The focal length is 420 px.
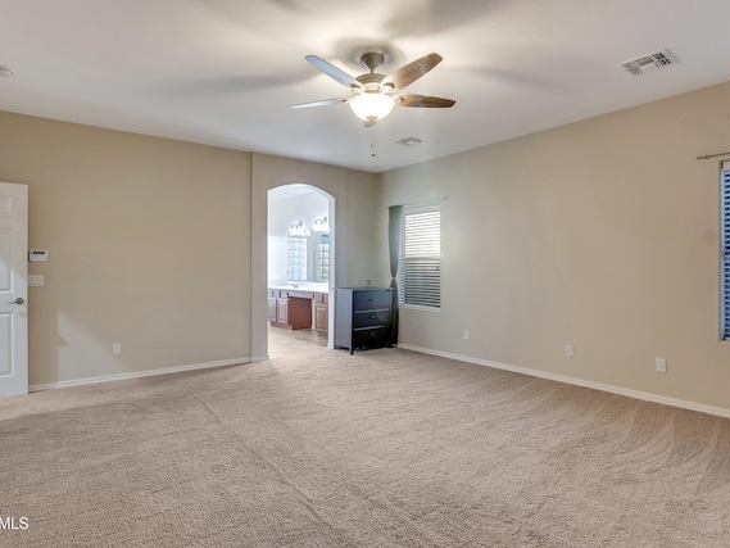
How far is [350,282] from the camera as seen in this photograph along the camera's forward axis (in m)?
6.91

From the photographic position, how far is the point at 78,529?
79.9 inches

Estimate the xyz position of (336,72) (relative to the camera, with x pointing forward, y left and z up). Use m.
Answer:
(2.78, 0.19, 1.34)

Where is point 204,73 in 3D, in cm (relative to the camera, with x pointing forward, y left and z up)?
(341, 133, 165)

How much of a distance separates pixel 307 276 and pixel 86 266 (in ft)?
17.9

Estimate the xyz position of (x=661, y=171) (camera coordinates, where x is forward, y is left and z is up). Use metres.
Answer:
(4.12, -2.82, 0.98)

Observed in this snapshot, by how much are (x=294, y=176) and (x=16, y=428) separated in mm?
4317

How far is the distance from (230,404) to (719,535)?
349 cm

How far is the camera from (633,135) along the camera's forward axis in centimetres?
430

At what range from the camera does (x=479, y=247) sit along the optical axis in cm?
568

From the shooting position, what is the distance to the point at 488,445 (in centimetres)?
309

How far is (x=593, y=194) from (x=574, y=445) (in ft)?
8.94

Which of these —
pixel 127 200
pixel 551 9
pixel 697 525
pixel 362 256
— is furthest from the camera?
pixel 362 256

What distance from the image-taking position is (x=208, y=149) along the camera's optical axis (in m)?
5.42

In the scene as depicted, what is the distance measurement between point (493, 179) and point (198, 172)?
3.83 meters

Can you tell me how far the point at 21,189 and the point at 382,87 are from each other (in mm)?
3783

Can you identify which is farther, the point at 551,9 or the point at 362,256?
the point at 362,256

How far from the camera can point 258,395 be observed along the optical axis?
13.7ft

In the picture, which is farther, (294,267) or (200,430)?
(294,267)

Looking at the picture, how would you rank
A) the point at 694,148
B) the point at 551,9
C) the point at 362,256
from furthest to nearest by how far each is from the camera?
the point at 362,256 > the point at 694,148 > the point at 551,9

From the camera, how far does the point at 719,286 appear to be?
12.5 feet

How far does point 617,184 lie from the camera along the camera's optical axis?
14.5ft
